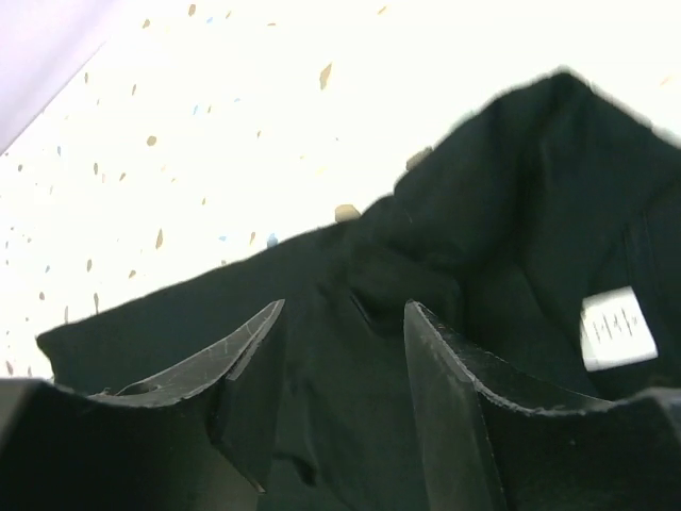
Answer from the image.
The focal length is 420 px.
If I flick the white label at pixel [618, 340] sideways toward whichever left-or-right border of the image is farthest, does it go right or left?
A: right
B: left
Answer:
B
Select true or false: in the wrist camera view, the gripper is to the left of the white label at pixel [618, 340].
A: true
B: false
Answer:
A
